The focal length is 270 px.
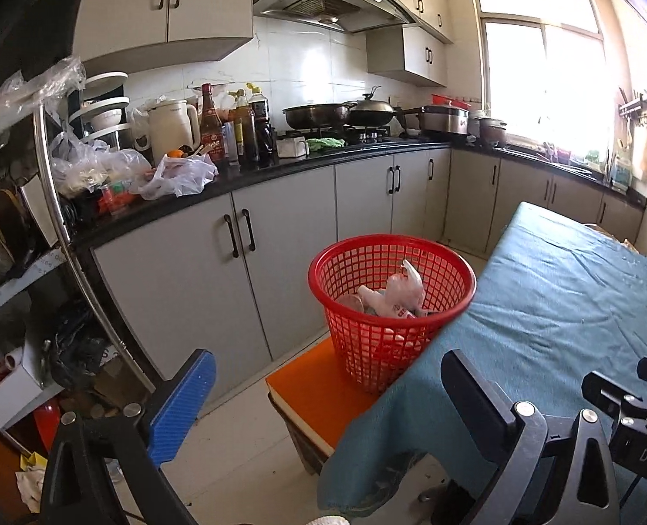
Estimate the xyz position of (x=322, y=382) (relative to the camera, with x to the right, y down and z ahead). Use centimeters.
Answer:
(-0.2, 18.3, 38.1)

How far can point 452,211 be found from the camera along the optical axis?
175.1cm

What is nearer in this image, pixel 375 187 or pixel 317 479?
pixel 317 479

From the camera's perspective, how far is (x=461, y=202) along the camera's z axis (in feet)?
5.459

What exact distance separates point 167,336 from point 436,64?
2422 millimetres

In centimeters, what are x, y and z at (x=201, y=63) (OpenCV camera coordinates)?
(-53.9, -88.1, 84.3)

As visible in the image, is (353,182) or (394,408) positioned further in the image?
(353,182)

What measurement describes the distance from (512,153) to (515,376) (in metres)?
1.688

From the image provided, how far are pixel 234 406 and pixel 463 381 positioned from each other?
1036mm

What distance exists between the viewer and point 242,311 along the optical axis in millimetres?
823

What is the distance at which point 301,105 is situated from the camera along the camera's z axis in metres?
1.298

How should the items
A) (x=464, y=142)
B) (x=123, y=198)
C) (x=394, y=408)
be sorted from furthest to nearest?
(x=464, y=142) → (x=123, y=198) → (x=394, y=408)

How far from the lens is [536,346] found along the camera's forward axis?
19.3 cm

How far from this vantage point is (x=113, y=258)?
48.3cm

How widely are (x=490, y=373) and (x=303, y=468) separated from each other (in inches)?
30.92

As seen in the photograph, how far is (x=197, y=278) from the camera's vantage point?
67.2 cm

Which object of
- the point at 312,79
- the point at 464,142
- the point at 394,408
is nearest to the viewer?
the point at 394,408

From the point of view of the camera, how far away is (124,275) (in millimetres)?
516

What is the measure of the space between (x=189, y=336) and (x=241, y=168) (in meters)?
0.522

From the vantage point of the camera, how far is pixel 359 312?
254mm

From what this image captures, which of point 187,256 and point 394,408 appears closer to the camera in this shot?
point 394,408

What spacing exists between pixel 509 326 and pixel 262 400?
940 mm

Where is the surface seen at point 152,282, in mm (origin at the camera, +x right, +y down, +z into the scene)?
(-433, 45, 576)
